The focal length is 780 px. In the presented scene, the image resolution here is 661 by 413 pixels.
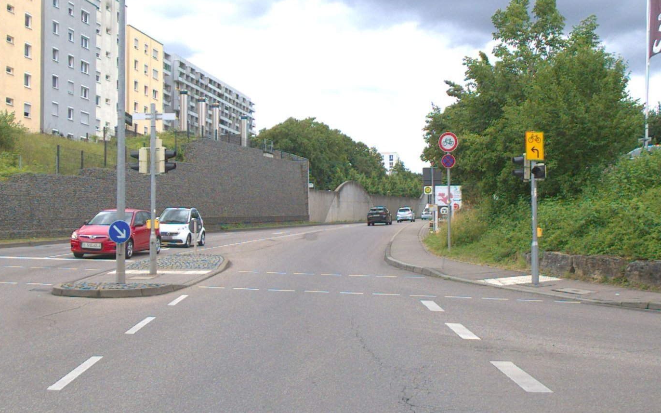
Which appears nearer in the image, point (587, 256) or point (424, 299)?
point (424, 299)

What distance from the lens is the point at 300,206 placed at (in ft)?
243

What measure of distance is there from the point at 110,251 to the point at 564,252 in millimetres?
12883

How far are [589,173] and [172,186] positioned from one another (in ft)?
101

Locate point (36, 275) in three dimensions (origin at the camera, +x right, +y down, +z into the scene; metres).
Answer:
(-6.61, 1.48, 17.22)

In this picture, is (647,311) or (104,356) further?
(647,311)

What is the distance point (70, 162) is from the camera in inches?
1575

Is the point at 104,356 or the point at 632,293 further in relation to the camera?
the point at 632,293

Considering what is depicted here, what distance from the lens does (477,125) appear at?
3150cm

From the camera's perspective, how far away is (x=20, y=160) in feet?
119

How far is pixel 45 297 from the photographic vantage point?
12877 millimetres

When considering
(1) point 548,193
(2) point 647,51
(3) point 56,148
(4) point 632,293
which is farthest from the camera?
(3) point 56,148

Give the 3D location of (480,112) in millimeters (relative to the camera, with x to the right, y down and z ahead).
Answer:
(5882, -3547, 30962)

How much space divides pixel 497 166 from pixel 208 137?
107 ft

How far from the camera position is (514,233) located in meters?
22.2

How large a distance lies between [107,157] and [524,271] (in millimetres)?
29577

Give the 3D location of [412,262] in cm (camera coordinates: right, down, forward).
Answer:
(223, 145, 2134)

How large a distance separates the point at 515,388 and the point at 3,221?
1119 inches

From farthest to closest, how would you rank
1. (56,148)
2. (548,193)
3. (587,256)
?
(56,148)
(548,193)
(587,256)

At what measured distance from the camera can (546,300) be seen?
1485 cm

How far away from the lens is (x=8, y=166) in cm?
3491

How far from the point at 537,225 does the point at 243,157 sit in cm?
4241

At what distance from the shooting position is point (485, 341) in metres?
9.75
